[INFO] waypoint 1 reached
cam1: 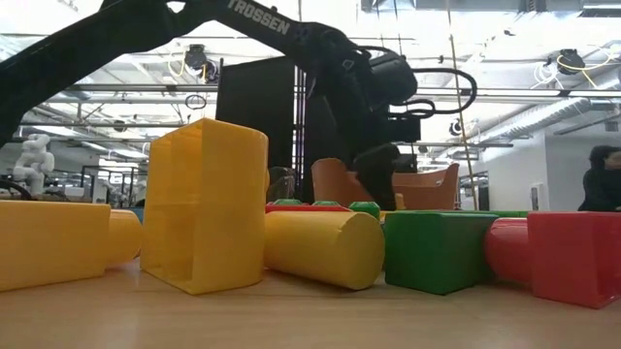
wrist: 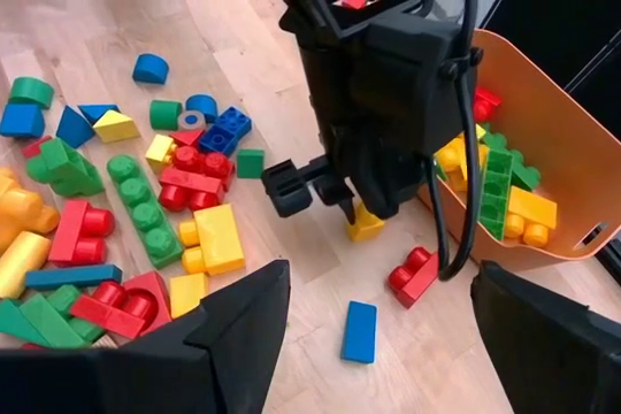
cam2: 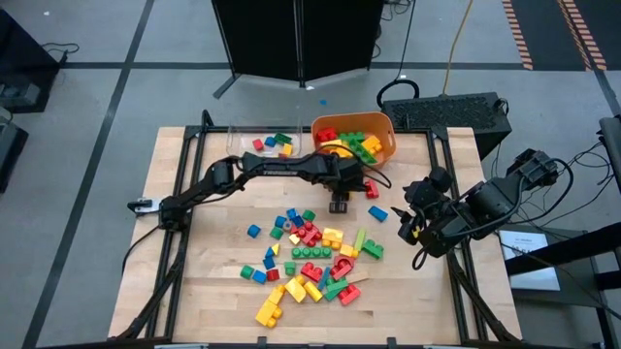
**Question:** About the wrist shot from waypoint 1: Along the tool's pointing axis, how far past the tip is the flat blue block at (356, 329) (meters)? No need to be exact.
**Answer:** 0.21

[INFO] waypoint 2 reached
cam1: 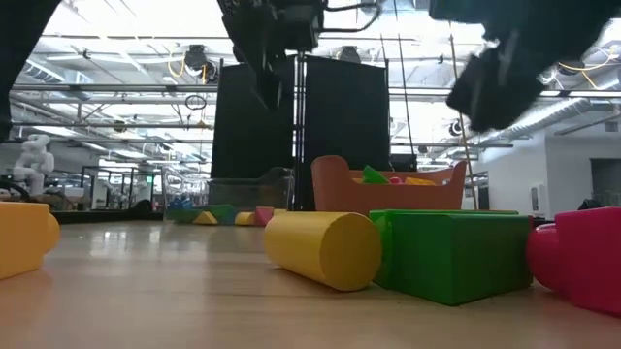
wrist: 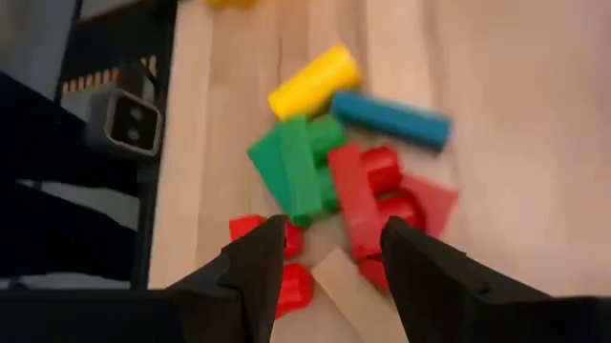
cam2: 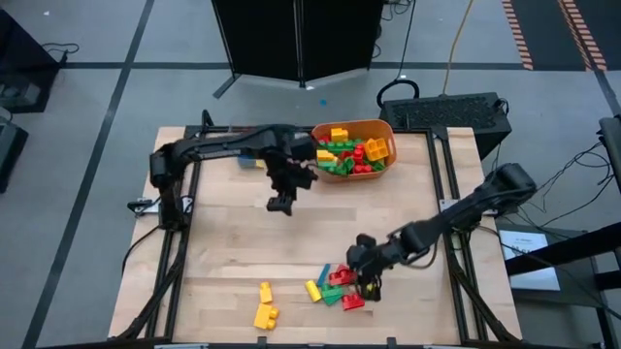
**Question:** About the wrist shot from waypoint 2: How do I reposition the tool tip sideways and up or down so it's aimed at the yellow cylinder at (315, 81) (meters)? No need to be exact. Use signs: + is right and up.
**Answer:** [-0.01, 0.04]

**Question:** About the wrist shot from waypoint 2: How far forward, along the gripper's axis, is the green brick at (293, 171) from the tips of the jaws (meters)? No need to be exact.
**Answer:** 0.08

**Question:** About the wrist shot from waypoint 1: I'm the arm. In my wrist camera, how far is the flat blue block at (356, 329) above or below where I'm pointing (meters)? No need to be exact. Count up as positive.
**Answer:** -0.19

